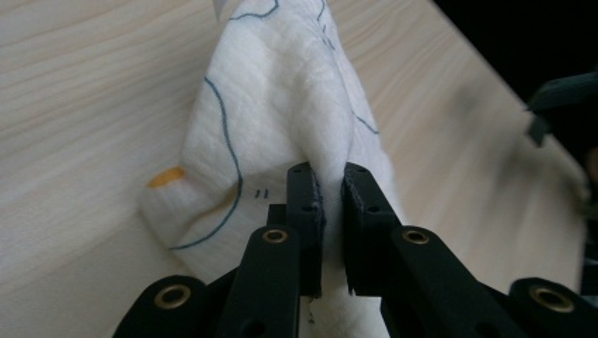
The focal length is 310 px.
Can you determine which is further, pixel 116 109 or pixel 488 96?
pixel 488 96

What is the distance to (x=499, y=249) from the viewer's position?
0.728 feet

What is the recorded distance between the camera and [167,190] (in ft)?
0.335

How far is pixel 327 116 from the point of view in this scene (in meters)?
0.094

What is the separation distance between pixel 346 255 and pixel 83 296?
0.099 meters

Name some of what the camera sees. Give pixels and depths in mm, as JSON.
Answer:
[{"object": "white cloth", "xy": [282, 120], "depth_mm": 99}]

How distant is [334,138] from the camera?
0.309ft

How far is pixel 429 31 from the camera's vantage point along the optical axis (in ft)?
0.985

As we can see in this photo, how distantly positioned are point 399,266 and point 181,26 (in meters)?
0.177

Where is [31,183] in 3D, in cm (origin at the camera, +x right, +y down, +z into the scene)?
(-10.4, 0.6, 11.9)

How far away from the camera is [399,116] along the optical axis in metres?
0.231

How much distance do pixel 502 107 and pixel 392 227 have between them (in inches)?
11.88

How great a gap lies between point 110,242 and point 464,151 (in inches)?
9.84

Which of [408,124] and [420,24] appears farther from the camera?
[420,24]

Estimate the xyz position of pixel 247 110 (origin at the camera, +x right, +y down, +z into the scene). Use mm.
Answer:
(-16, -19, 98)

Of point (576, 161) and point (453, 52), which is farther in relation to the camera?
point (576, 161)

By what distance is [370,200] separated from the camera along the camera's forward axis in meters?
0.080

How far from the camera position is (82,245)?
0.388ft
